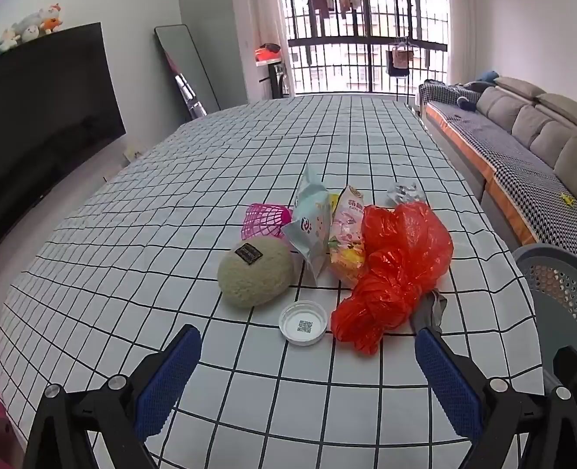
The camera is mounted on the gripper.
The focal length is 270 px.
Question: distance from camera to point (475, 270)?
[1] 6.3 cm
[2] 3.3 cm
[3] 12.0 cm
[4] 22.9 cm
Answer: 4

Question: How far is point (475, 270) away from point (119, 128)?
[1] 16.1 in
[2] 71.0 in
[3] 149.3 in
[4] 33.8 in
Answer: 2

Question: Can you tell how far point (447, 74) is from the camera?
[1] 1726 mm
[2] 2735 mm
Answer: 2

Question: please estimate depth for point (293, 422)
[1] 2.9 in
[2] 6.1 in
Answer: 2

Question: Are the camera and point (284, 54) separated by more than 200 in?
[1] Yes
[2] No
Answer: 2

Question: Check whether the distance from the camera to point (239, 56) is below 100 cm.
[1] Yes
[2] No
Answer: 2

